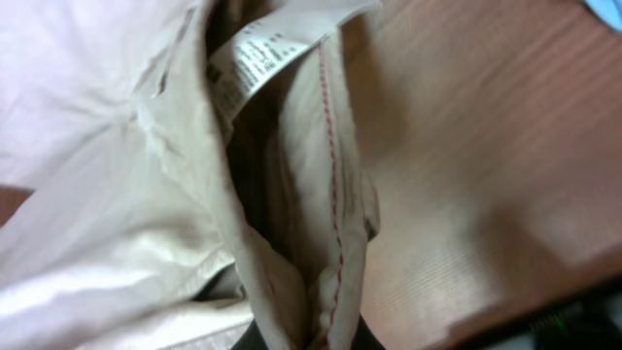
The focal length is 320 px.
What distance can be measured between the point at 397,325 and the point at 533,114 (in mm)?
240

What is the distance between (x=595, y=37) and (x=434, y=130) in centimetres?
13.1

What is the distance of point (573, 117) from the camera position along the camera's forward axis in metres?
0.252

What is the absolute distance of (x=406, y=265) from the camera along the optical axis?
1.037 feet

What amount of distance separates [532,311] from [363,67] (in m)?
0.254

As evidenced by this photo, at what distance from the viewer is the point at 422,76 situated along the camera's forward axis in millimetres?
274

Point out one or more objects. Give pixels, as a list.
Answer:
- fabric [147, 195]

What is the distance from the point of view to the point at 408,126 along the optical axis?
287mm

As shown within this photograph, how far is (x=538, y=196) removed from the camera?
27.1cm

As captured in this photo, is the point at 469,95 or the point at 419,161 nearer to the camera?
the point at 469,95

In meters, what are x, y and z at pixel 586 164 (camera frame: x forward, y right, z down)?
(0.257, 0.229, -0.007)

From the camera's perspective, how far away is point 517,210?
0.278 m

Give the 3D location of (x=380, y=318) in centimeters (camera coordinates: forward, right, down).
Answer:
(33.6, 7.7, 15.5)

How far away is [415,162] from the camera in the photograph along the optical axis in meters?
0.292

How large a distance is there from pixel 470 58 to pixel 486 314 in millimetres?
229

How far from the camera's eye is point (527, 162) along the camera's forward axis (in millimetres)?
268
